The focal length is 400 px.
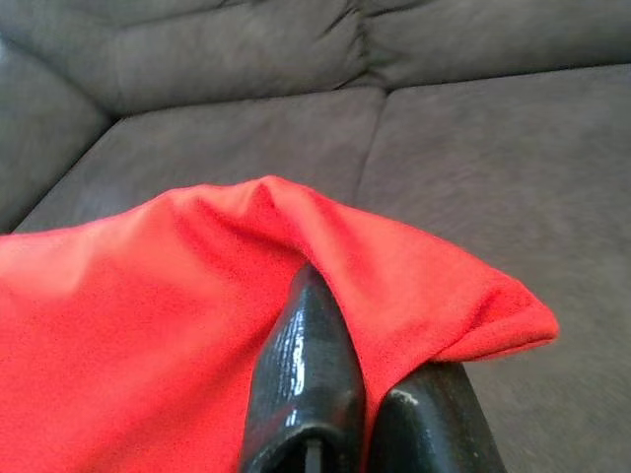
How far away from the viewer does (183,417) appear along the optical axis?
9.4 cm

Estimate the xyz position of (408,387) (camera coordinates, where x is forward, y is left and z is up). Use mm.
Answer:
(55, -13, -22)

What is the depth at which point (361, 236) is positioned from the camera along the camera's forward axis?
0.08m

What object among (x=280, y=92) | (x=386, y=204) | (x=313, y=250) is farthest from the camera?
(x=280, y=92)

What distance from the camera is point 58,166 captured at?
24.72 inches

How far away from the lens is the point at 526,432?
23.8 centimetres

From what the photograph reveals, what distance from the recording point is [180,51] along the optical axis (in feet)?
1.87

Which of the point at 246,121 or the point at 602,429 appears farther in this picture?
the point at 246,121

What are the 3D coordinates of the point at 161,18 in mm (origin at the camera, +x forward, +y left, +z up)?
(558, 215, 301)

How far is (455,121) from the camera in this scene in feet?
1.41

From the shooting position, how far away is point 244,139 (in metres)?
0.51

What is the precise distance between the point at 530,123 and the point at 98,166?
579mm

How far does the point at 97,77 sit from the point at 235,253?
683mm

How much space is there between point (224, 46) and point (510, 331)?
57.8 cm

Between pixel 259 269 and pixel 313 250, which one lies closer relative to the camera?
pixel 313 250

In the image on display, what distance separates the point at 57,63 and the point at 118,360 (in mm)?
738

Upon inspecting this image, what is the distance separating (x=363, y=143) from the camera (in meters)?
0.46

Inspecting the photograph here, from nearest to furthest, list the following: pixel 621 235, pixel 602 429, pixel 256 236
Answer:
1. pixel 256 236
2. pixel 602 429
3. pixel 621 235

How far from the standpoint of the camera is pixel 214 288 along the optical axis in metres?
0.11

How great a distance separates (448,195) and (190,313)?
0.30 meters

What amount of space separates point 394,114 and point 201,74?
292 mm

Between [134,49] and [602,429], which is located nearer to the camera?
[602,429]

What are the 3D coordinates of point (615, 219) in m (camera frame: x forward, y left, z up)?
(0.298, -0.228, 0.009)
